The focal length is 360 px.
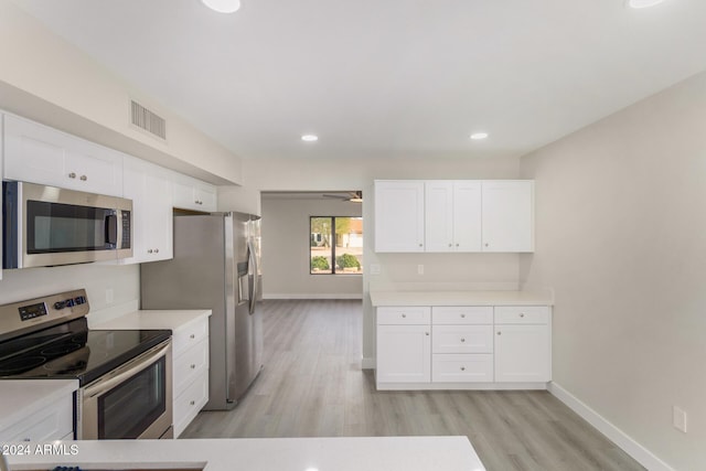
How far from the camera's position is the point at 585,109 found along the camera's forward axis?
2.58 m

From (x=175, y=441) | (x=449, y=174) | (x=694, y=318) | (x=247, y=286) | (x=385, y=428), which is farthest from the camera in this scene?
(x=449, y=174)

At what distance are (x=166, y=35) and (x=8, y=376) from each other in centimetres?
169

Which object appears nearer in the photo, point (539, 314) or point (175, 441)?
point (175, 441)

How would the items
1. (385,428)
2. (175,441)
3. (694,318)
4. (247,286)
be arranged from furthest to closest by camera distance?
(247,286) → (385,428) → (694,318) → (175,441)

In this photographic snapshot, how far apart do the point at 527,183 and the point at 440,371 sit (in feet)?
7.19

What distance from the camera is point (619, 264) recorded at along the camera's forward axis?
2631 millimetres

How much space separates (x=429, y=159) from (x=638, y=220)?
2.18 metres

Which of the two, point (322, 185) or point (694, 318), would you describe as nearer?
point (694, 318)

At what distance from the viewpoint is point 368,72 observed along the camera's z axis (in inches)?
77.2

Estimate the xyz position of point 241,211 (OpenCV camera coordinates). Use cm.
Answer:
(-132, -29, 419)

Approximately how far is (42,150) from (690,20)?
3.06 metres

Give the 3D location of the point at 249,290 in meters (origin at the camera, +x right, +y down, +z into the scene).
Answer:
(-1.03, 0.55, 3.55)

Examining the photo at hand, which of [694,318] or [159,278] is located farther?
[159,278]

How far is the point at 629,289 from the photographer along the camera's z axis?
2.54m

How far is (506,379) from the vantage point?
3547 millimetres

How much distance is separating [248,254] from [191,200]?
76 cm

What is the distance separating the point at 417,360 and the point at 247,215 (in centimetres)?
224

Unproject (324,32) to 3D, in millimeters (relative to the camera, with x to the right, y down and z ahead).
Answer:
(-125, -904, 1581)

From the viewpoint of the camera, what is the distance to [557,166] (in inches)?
135

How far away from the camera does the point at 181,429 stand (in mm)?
2682

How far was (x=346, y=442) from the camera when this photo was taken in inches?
42.4

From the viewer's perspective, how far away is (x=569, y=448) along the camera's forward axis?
8.52 feet
